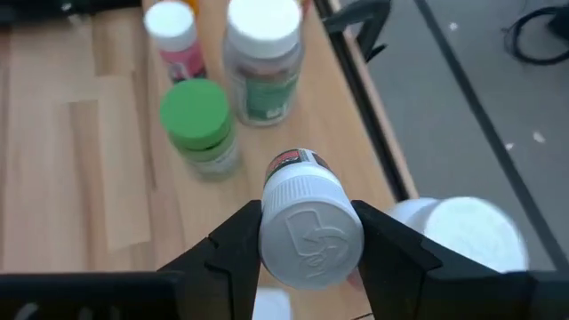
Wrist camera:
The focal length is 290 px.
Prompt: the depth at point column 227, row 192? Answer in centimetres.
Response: About 26.6 centimetres

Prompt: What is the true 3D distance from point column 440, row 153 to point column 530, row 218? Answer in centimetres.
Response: About 45.6 centimetres

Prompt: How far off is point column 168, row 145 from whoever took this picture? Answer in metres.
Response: About 0.322 metres

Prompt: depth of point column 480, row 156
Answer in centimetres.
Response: About 130.4 centimetres

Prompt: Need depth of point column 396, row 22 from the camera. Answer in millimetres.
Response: About 1541 millimetres

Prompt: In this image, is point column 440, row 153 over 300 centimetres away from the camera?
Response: No

